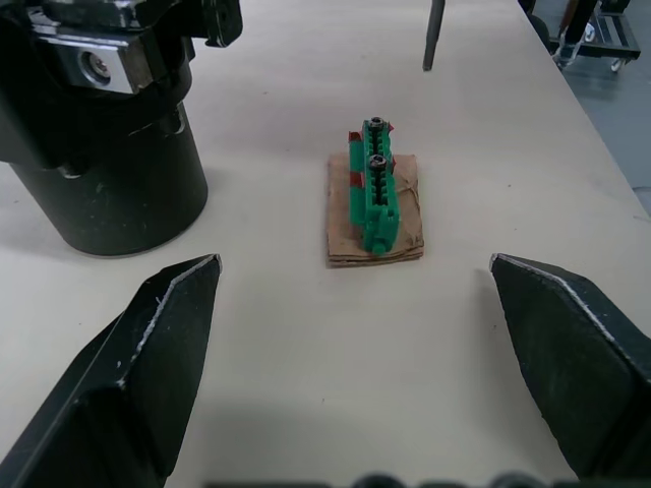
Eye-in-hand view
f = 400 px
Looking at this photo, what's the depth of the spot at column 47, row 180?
roughly 9.4 cm
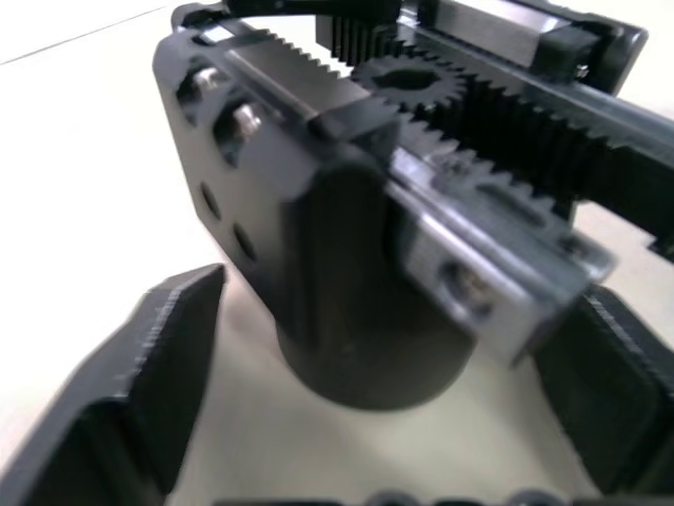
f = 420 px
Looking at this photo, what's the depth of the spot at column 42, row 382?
roughly 8.9 cm
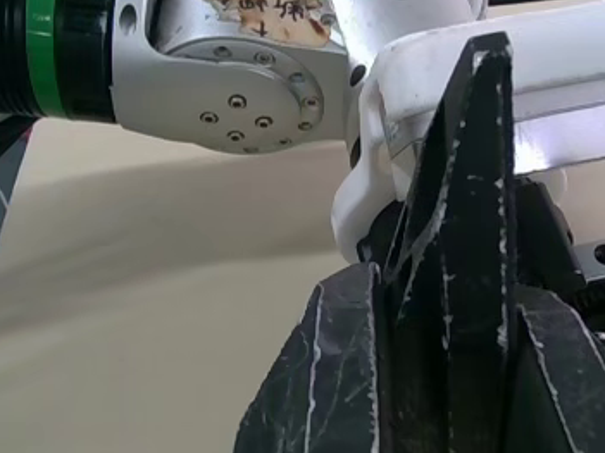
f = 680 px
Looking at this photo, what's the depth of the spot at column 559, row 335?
roughly 7.1 cm
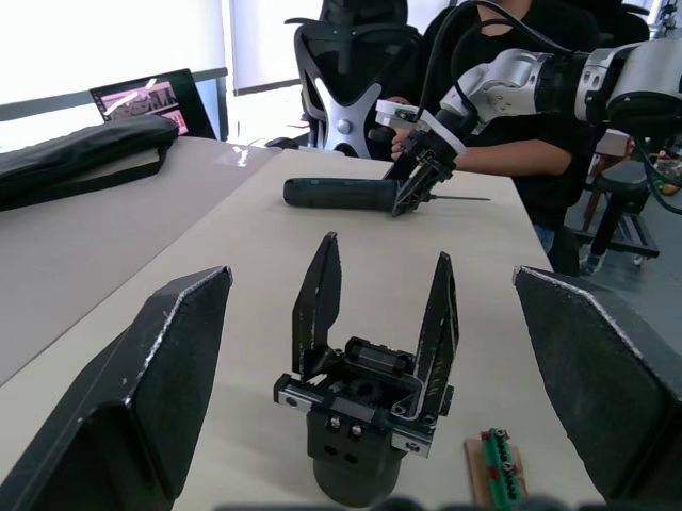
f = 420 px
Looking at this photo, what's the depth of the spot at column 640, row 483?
roughly 6.3 cm
